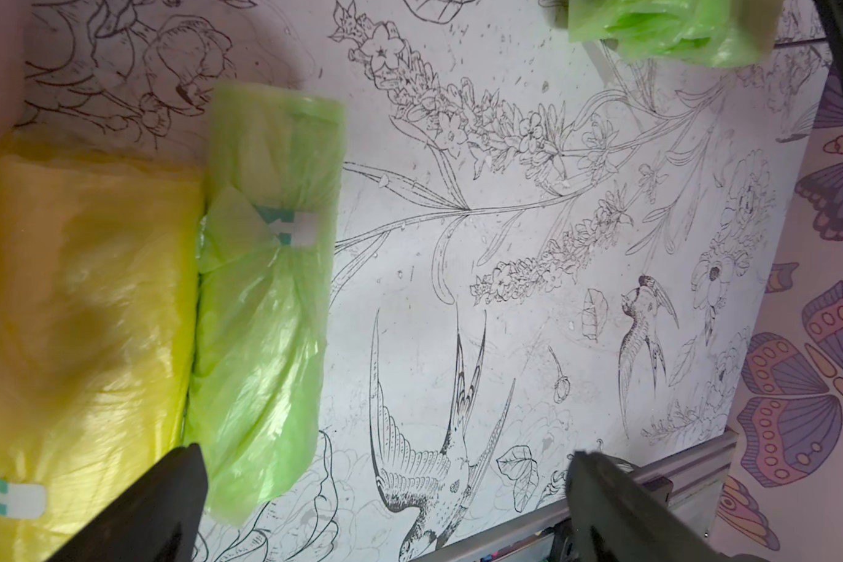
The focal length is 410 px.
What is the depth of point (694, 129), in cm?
35.1
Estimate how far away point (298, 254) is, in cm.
13.0
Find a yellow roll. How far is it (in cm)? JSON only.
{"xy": [87, 263], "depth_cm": 10.4}
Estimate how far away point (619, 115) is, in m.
0.29
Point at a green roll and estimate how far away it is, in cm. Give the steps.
Pixel: (275, 135)
Edge pixels: (199, 301), (327, 311)
Size in pixels = √((327 − 199)² + (311 − 301)²) = 128 px
Physical size ≈ 4.0 cm
Depth = focal length × physical size ÷ size in pixels = 410 × 4.0 ÷ 128 = 12.8 cm
